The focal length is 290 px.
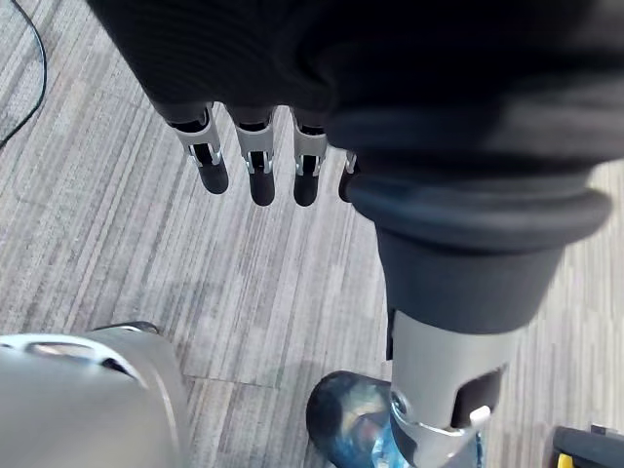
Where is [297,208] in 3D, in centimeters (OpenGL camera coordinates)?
(-4.8, 7.4, -63.0)

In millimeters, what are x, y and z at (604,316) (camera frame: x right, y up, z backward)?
(1178, -305, -1224)

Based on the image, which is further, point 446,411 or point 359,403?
point 359,403

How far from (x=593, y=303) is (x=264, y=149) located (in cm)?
157.0

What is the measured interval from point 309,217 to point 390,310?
1.876ft

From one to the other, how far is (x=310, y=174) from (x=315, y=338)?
20.12 inches

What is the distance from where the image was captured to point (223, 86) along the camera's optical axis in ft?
0.224

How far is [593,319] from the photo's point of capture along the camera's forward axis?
1180mm

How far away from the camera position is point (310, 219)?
64.1cm

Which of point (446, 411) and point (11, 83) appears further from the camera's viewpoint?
point (11, 83)

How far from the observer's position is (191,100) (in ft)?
0.254

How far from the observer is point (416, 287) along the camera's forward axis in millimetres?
63

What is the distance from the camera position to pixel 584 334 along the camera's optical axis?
113.1cm

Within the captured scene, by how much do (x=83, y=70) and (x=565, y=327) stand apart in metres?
1.524

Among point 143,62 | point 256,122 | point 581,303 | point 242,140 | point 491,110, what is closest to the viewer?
point 491,110

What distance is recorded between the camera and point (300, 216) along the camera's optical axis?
0.631 meters

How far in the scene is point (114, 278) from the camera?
1.526 ft
